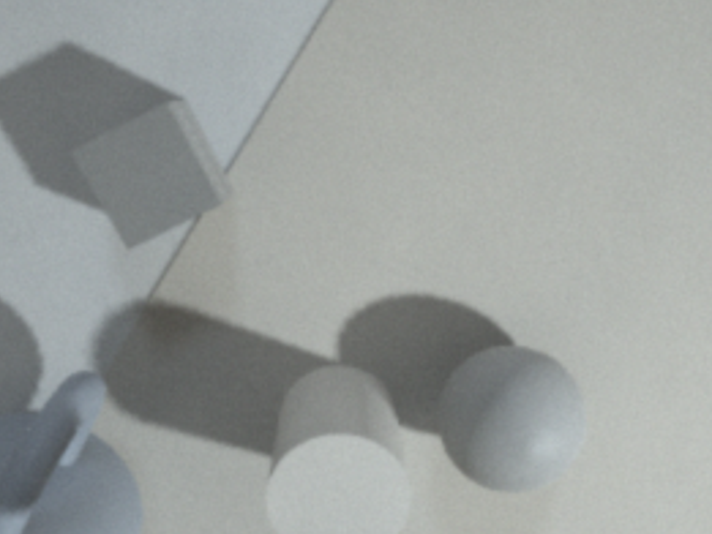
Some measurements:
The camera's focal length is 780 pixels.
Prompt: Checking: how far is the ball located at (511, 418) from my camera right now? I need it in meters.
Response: ~0.202 m.

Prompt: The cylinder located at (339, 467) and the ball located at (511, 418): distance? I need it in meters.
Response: ~0.047 m.

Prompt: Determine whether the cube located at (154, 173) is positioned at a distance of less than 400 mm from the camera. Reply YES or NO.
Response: YES.

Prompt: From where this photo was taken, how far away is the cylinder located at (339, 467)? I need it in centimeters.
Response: ~19.3 cm.

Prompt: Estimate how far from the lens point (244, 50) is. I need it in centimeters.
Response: ~22.1 cm.

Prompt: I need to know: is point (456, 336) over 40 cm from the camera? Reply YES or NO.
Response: NO.

